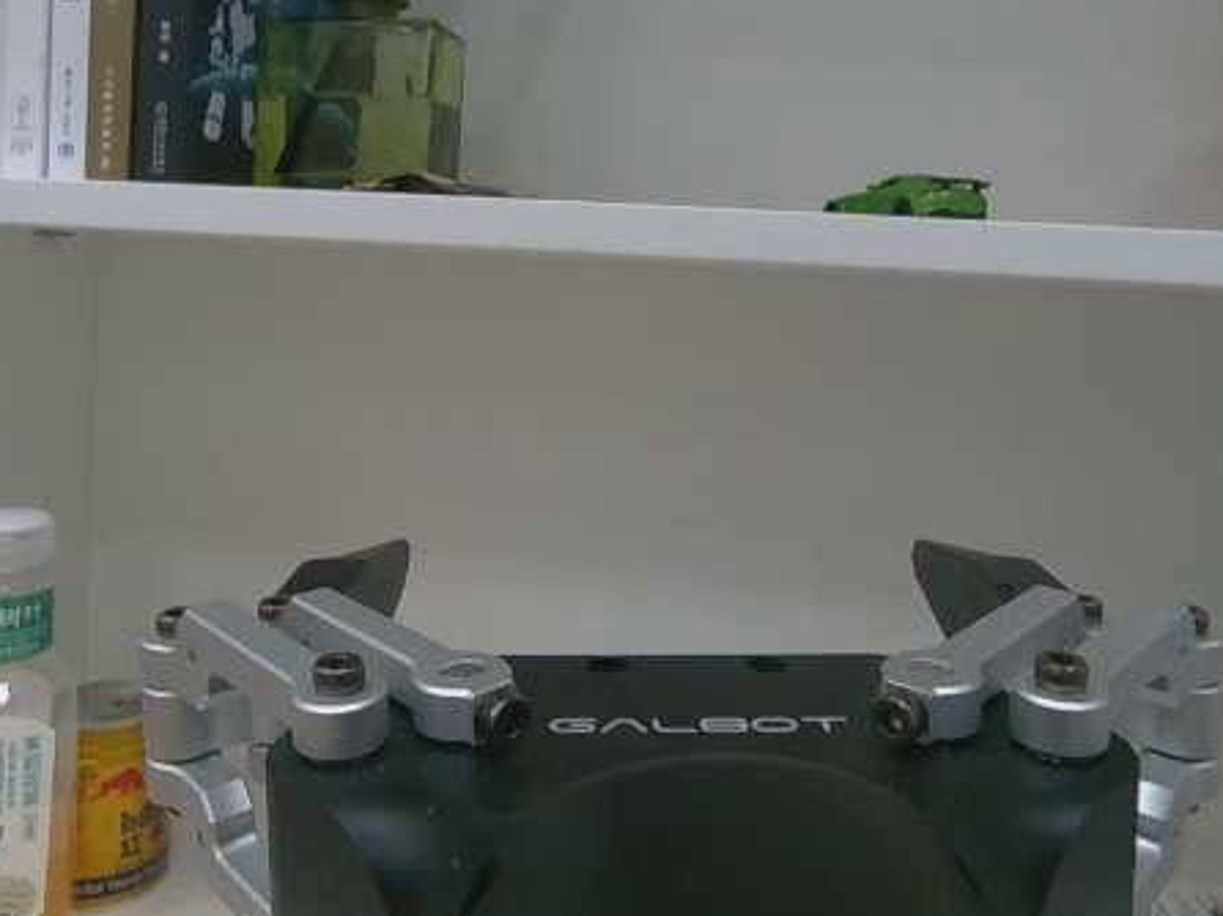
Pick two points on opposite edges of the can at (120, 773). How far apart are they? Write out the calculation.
Real size: about 10.0 cm
Endpoints: (120, 681), (120, 892)
Size in the image = 892 - 681 = 211 px
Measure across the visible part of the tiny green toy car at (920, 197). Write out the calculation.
Real size: about 6.1 cm
Endpoints: (845, 197), (988, 197)
Size in the image = 988 - 845 = 143 px
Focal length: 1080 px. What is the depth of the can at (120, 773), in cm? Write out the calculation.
Distance from the camera = focal length * real size / size in the image = 1080 * 10.0 / 211 = 51.2 cm
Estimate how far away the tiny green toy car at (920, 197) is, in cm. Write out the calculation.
Distance from the camera = focal length * real size / size in the image = 1080 * 6.1 / 143 = 46.1 cm
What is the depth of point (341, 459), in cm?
64.1
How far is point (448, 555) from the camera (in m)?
0.633
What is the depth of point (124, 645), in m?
0.666
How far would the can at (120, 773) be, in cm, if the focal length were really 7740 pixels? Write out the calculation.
Distance from the camera = focal length * real size / size in the image = 7740 * 10.0 / 211 = 366.8 cm
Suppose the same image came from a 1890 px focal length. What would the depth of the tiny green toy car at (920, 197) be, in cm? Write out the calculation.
Distance from the camera = focal length * real size / size in the image = 1890 * 6.1 / 143 = 80.6 cm
